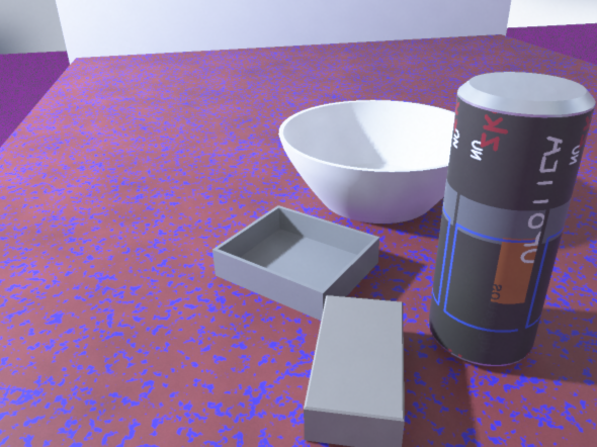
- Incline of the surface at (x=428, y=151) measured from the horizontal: 58 deg
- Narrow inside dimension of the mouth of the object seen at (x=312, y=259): 6 cm
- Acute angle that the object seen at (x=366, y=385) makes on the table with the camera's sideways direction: 80 deg
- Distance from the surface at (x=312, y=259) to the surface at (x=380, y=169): 14 cm
